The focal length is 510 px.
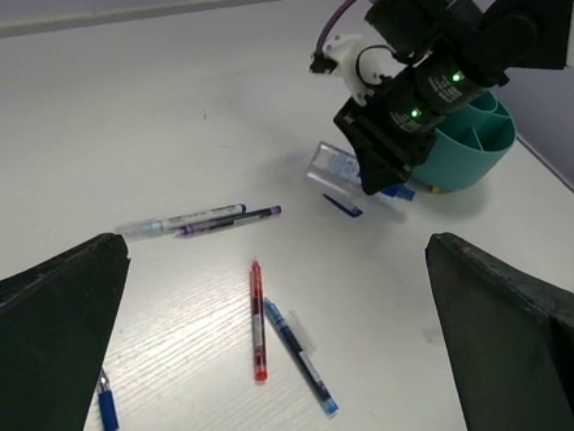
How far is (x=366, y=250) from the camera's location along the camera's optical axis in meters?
0.568

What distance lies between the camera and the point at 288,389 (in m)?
0.450

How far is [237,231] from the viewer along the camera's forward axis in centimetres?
52.9

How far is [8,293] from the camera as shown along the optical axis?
0.099m

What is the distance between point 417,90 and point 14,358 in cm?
41.7

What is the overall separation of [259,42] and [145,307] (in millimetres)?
448

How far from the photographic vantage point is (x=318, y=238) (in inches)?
21.87

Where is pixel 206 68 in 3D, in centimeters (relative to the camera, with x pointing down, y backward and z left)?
(-19.5, -66.6, 10.7)

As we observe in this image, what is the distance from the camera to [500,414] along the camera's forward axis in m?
0.102

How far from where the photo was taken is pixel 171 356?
17.14 inches

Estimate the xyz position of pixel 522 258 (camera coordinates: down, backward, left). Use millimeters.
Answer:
(54, -637, -296)

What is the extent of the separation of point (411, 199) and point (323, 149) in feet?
0.434

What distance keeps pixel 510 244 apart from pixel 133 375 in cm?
48.0

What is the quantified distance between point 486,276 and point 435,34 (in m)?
0.353

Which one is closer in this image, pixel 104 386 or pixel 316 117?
pixel 104 386

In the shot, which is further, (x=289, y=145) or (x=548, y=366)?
(x=289, y=145)

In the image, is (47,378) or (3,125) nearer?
(47,378)

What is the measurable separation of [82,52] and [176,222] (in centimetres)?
27.2

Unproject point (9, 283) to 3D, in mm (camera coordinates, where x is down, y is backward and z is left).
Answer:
(14, -106, 57)

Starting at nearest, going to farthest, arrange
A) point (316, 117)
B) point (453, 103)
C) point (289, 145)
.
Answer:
1. point (453, 103)
2. point (289, 145)
3. point (316, 117)

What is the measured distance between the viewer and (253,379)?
44.6 centimetres

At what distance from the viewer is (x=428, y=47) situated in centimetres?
42.2

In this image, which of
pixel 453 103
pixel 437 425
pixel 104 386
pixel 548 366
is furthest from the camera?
pixel 437 425
